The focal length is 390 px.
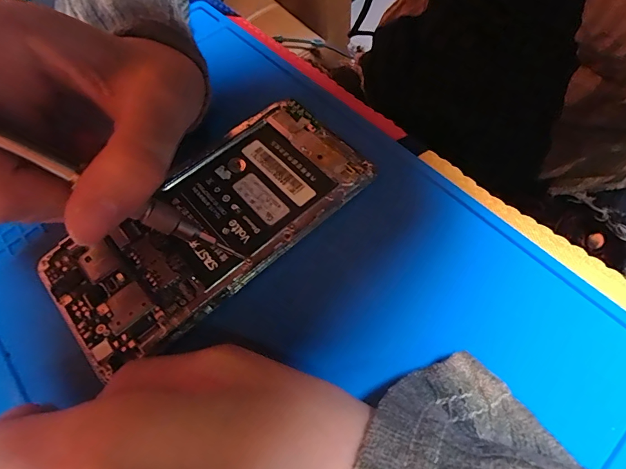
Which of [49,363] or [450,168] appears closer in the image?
[49,363]

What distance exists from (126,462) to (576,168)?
13.28 inches

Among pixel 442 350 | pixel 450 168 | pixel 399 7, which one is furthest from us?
pixel 399 7

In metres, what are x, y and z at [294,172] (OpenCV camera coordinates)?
(-0.008, -0.030, 0.187)

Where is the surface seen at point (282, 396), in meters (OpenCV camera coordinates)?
(-0.008, 0.045, 0.112)

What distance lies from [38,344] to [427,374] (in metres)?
0.153

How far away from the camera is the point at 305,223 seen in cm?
17.2

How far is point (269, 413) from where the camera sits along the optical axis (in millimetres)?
106

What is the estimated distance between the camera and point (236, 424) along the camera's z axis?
10.1 centimetres

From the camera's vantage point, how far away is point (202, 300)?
0.520 ft

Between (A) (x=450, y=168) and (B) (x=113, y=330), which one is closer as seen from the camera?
(B) (x=113, y=330)

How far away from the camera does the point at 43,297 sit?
0.175 meters

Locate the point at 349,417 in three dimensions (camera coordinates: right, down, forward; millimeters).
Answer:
(11, 51, 111)

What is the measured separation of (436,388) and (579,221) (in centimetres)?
27.5

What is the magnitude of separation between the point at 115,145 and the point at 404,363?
0.403 ft

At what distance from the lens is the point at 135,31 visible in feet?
0.534

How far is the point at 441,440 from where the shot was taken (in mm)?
104

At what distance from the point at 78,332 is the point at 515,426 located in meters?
0.160

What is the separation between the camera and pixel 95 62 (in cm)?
12.8

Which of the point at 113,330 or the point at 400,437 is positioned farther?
the point at 113,330

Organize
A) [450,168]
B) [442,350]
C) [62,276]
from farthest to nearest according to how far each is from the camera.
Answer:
1. [450,168]
2. [62,276]
3. [442,350]

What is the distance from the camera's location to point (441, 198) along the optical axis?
0.174 meters
